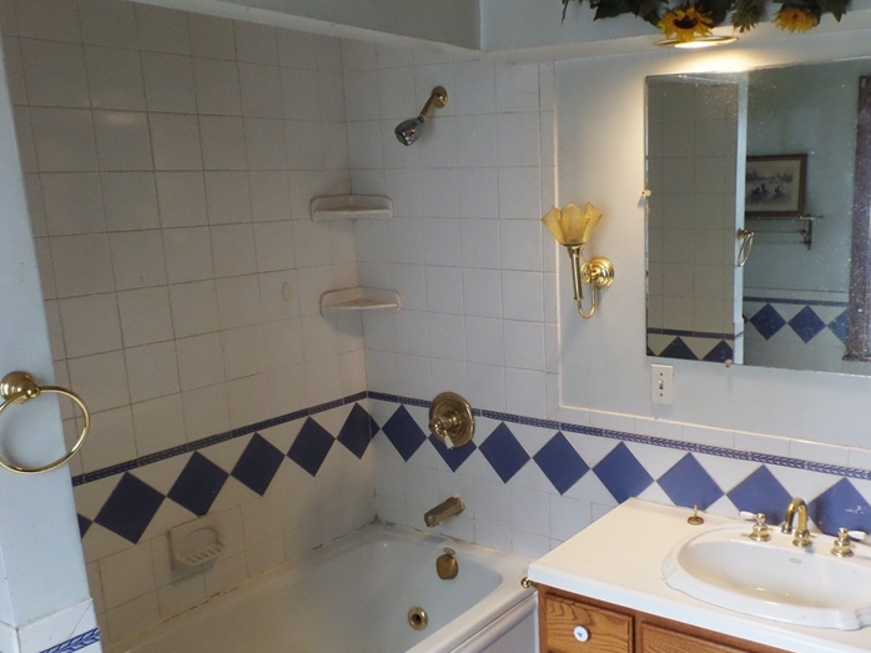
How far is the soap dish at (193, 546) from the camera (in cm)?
255.3
